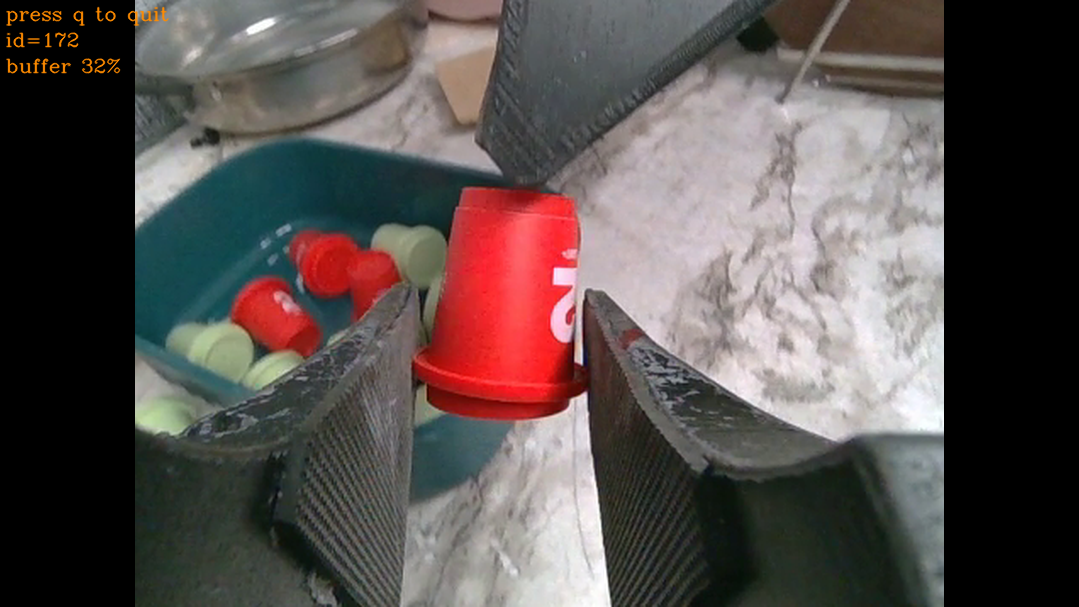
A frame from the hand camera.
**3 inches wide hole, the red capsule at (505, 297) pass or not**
Yes.

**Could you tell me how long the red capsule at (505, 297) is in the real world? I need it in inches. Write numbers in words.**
Two inches.

